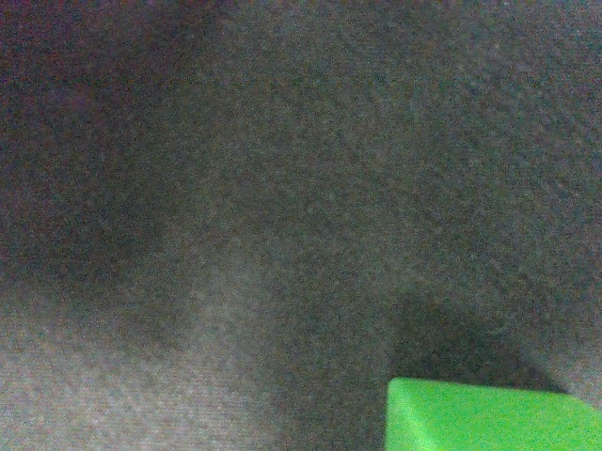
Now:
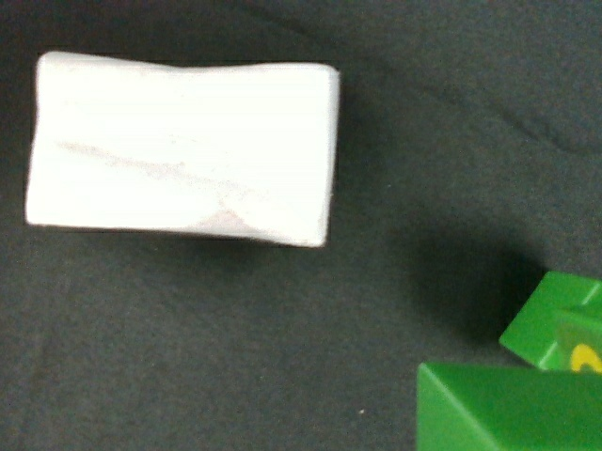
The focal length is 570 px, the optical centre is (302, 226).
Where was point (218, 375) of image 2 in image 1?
out of view
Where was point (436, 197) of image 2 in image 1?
out of view
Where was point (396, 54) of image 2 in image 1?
out of view
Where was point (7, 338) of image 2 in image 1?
out of view
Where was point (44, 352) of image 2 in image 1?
out of view
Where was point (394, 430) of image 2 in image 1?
out of view
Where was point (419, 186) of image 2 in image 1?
out of view
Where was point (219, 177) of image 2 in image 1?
out of view
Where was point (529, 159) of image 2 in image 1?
out of view
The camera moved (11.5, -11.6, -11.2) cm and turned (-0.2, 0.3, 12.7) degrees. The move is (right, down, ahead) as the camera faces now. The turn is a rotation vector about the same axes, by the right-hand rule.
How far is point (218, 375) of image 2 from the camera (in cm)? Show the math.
Match in image 1: out of view, so can't triangulate
Depth by eye: about 20.6 cm
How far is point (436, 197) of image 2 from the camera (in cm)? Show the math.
Match in image 1: out of view, so can't triangulate
Depth by eye: about 20.5 cm
